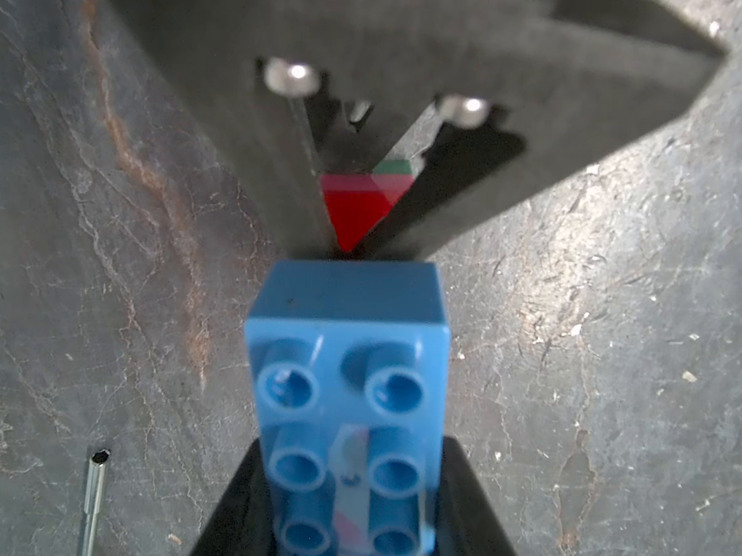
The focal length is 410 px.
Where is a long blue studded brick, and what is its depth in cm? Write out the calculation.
Location: (346, 324)
Opposite edges: (261, 432), (441, 438)
Size in the image = sqrt((441 - 261)**2 + (438 - 432)**2) = 180 px
Real size ~ 3.0 cm
Distance from the camera = focal length * real size / size in the image = 410 * 3.0 / 180 = 6.8 cm
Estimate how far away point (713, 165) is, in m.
0.148
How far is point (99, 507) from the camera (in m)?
0.228
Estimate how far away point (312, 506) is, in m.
0.071
